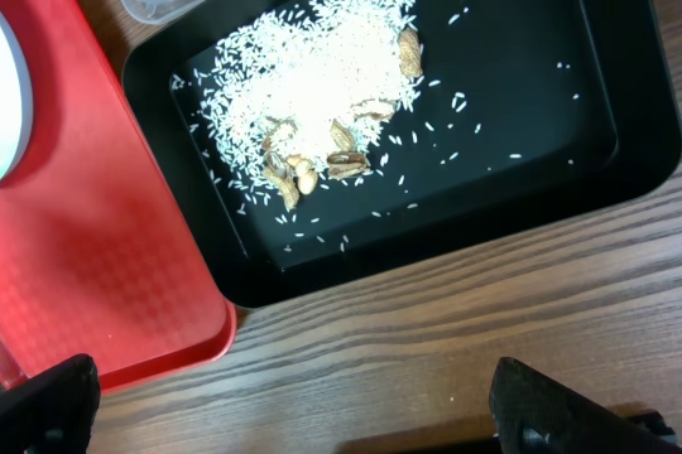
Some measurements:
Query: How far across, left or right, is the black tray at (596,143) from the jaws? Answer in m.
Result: 0.172 m right.
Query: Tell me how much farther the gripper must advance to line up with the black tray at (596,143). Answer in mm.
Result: Around 161 mm.
